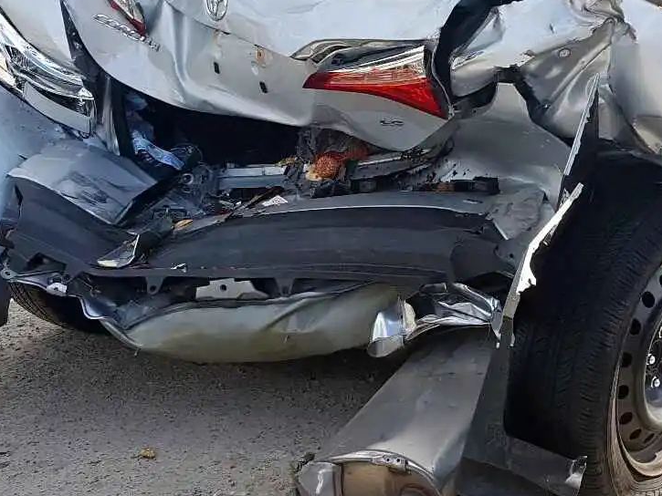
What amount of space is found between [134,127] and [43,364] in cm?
90

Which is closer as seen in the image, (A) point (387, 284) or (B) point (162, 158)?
(A) point (387, 284)

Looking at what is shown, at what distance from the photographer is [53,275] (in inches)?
136

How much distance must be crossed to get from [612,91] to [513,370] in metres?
0.65

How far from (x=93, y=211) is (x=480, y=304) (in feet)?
3.87

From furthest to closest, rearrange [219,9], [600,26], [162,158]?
[162,158] > [219,9] > [600,26]

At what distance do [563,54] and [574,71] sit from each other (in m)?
0.05

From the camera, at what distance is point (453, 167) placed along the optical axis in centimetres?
322

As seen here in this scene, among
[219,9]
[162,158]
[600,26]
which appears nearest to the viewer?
[600,26]

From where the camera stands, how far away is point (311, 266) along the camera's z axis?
122 inches

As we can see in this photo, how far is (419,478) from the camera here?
283cm

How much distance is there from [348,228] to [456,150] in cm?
34

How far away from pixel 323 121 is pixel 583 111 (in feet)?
2.34

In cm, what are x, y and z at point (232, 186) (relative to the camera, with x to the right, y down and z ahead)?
(-27, -17, 369)

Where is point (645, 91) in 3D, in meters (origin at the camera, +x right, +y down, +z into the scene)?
(0.67, -0.33, 2.76)

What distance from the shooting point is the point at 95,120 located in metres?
3.83

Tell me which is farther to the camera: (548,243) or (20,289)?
(20,289)

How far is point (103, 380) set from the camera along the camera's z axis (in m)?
4.13

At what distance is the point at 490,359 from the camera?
2852mm

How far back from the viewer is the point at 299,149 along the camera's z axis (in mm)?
3624

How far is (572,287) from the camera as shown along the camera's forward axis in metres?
2.88

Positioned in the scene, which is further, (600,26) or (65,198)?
(65,198)

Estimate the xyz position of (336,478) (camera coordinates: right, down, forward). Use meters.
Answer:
(0.01, 0.51, 2.97)
